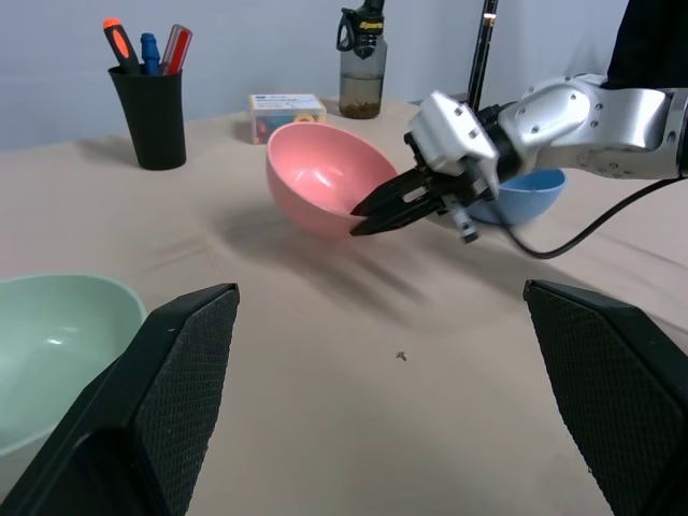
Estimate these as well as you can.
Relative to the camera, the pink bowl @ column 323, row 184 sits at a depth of 42 cm.
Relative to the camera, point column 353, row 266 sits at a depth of 39 cm.
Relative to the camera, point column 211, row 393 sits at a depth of 8 cm.
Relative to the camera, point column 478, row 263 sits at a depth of 40 cm.
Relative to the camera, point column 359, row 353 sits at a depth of 30 cm.
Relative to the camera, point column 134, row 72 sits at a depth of 53 cm.
